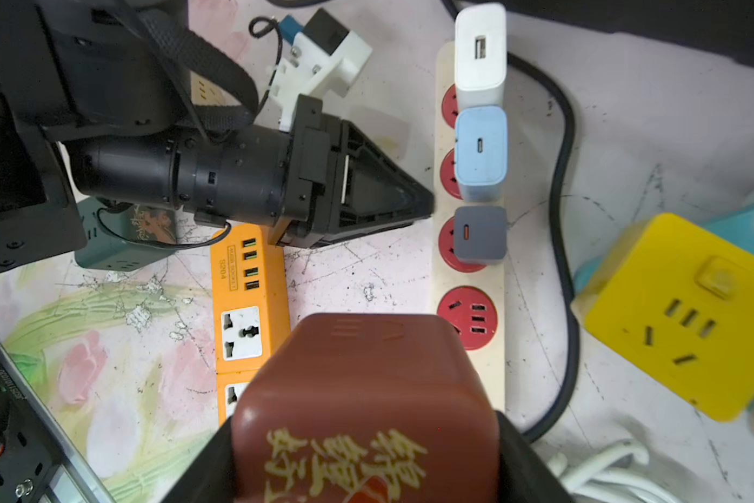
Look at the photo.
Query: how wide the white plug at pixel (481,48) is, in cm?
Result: 2.6 centimeters
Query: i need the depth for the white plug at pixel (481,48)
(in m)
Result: 0.194 meters
